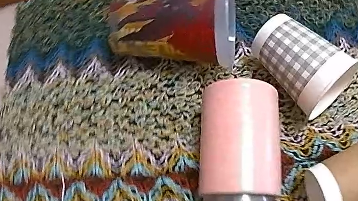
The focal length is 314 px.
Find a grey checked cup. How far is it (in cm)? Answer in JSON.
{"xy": [302, 62], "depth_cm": 24.8}
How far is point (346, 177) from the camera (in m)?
0.222
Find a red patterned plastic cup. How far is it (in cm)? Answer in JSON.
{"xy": [173, 24], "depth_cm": 25.8}
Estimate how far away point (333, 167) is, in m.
0.230
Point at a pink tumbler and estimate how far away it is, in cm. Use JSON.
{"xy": [240, 146], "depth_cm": 22.7}
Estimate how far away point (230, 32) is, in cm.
31.3
